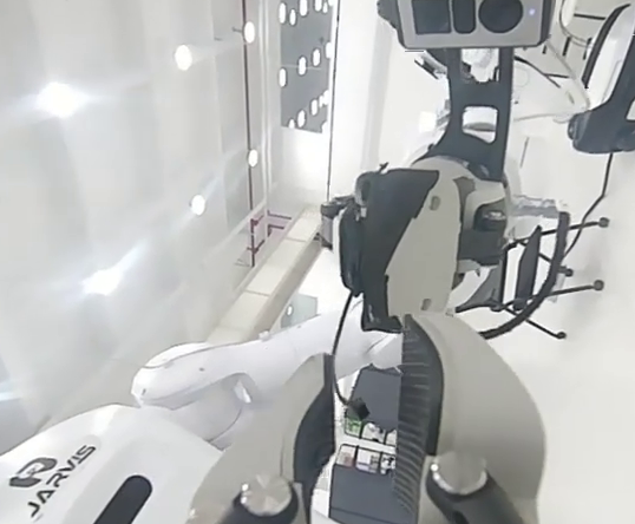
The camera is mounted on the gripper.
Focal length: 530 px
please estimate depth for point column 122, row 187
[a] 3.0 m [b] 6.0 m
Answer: b
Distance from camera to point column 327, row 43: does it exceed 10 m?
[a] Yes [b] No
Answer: b
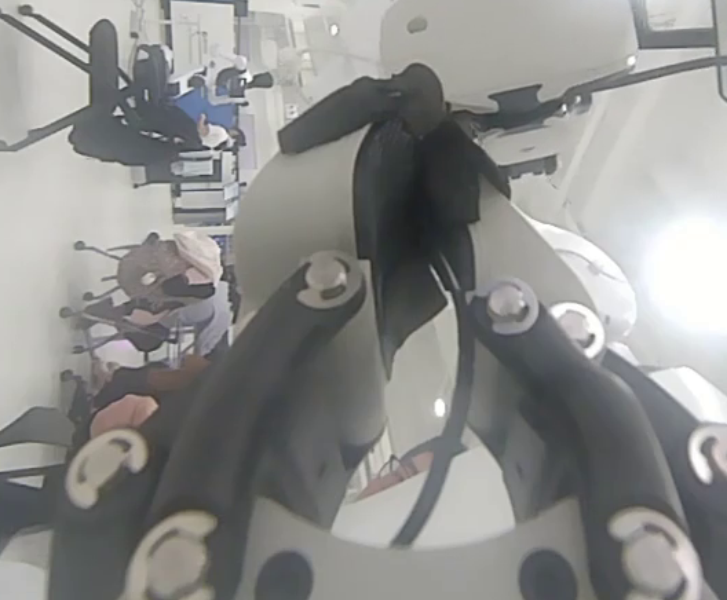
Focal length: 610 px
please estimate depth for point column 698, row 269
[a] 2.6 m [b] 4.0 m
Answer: b
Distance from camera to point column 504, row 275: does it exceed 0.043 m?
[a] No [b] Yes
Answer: b
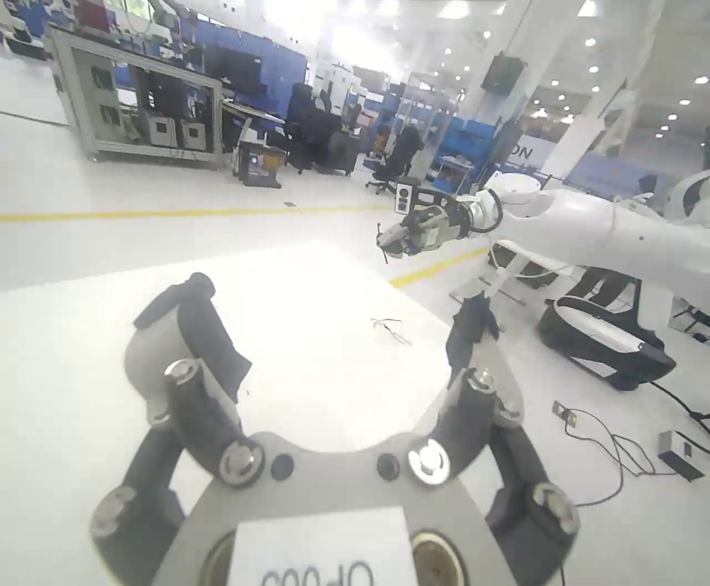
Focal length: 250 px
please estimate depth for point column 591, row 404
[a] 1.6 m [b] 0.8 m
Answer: a
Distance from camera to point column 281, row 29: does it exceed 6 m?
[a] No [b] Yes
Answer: a
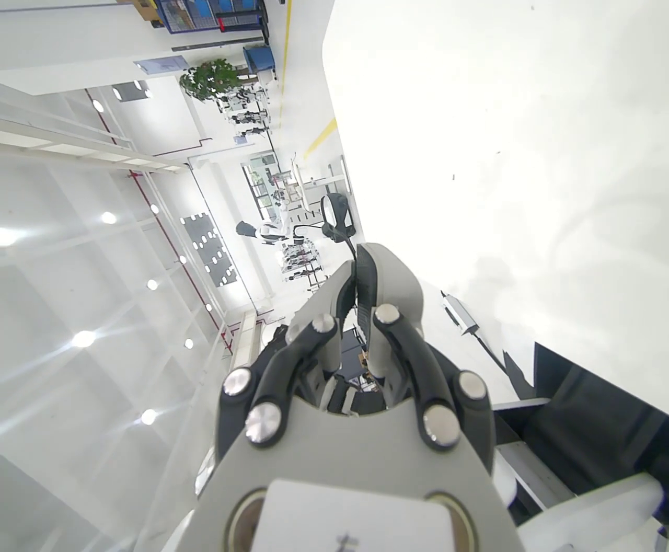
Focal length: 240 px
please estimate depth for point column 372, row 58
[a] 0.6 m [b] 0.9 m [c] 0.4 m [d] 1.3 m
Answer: c
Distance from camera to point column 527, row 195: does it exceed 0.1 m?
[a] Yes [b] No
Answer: a
